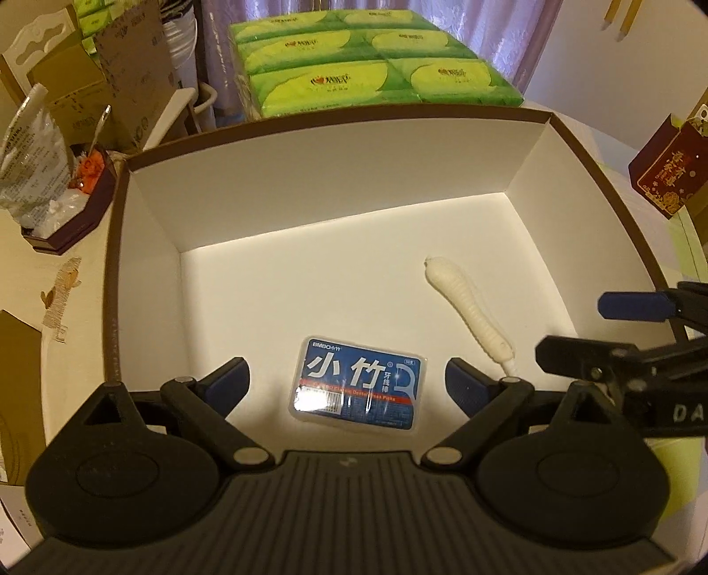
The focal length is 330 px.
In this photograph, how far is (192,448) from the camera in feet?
0.190

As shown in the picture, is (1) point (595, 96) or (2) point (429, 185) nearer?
(2) point (429, 185)

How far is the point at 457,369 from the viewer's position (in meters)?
0.131

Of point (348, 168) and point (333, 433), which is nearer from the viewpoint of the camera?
point (333, 433)

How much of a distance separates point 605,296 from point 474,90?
22.0cm

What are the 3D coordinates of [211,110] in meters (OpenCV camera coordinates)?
(-0.596, -0.750, 1.214)

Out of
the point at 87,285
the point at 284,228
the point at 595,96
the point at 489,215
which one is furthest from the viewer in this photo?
the point at 595,96

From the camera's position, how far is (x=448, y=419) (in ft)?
0.743

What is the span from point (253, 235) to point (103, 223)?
59.9cm

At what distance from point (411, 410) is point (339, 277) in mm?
121

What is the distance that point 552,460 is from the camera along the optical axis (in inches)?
1.99

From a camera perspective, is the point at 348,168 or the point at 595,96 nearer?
the point at 348,168

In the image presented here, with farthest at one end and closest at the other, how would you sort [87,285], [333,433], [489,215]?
1. [87,285]
2. [489,215]
3. [333,433]

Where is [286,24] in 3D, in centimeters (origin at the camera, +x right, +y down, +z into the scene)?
(-7.4, -30.4, 29.8)

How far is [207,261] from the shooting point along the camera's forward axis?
0.267m

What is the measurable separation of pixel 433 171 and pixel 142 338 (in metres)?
0.255

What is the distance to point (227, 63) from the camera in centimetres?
116.1

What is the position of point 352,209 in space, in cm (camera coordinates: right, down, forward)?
(0.3, -6.5, 28.8)

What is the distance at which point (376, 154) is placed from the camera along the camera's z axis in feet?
0.770

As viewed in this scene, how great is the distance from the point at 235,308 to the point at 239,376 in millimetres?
130

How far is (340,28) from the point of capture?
0.300 meters

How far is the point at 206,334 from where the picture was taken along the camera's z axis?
9.49 inches

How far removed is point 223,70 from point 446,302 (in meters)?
1.480
